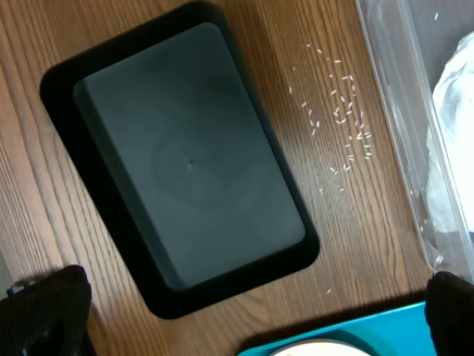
Along the direction of approach, how far does the black tray at (153, 105) lie ahead of the tips? 28.2 cm
I need to center on the black tray at (153, 105). Shift left or right? left
